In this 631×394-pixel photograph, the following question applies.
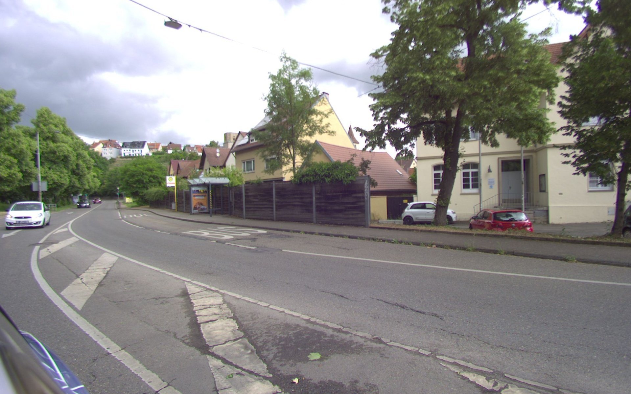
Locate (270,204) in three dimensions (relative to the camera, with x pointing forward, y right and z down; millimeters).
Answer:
(17796, -2163, 454)

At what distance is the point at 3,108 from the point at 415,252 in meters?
45.6

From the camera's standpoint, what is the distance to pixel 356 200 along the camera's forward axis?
536 inches

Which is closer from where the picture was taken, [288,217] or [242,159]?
[288,217]

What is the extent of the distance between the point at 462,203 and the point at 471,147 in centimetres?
394

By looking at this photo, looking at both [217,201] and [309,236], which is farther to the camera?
[217,201]

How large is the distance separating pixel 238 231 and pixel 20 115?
119 ft

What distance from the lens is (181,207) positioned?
3088 cm

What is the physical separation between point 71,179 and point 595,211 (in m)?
70.4

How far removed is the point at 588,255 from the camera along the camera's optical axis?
7021 mm

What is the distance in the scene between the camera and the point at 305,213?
15820 mm

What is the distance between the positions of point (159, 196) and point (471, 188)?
115 feet

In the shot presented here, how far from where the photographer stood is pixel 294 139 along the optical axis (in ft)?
57.5

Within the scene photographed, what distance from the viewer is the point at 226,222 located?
59.8ft

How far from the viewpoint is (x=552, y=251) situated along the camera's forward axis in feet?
24.5

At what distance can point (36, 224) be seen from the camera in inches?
720

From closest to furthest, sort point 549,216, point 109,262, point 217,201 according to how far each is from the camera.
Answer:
point 109,262 < point 549,216 < point 217,201

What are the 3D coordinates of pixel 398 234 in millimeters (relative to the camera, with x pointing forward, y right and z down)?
(10957, 2926, 1269)

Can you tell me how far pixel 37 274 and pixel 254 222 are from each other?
1148 cm

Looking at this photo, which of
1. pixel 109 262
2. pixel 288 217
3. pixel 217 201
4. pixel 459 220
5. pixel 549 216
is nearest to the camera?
pixel 109 262

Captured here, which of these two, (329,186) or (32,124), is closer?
(329,186)

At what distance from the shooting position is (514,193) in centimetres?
2322

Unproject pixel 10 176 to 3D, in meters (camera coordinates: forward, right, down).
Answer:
(33.61, -30.75, -1.91)
